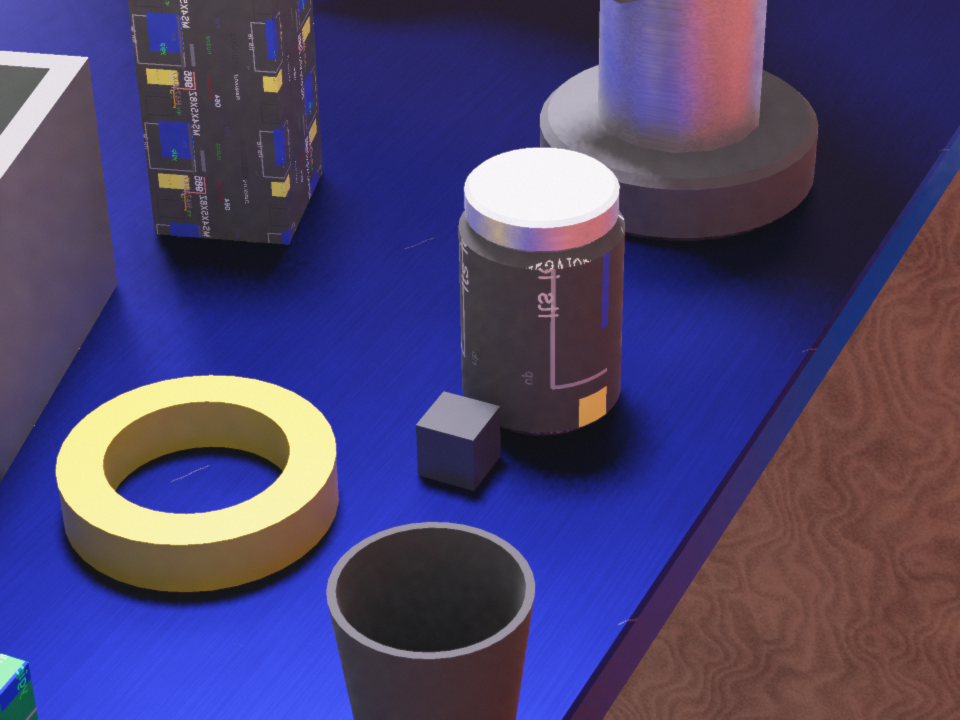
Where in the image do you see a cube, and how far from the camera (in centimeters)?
(458,440), 89.0 centimeters

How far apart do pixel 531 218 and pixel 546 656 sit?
0.177 metres

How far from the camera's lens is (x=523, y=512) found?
2.918ft

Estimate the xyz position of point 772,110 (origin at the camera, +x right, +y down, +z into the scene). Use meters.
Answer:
(0.148, -0.126, 1.097)

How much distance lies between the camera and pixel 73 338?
983 mm

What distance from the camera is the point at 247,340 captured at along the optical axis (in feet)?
3.267

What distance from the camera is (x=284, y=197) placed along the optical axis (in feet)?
3.437

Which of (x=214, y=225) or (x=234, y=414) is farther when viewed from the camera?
(x=214, y=225)

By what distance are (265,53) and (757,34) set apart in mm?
238

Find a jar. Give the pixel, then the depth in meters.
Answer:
(542, 289), 0.883 meters

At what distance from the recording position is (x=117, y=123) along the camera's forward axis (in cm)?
116.9

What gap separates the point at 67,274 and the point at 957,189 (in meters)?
0.663

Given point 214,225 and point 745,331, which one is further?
point 214,225

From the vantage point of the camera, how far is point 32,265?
0.924 m

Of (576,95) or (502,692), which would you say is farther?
(576,95)

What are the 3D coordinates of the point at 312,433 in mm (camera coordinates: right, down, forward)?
(-69, 30, 896)

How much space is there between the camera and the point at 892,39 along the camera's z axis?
123.8 cm

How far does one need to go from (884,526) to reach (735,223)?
579mm

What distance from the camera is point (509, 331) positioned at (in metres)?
0.898
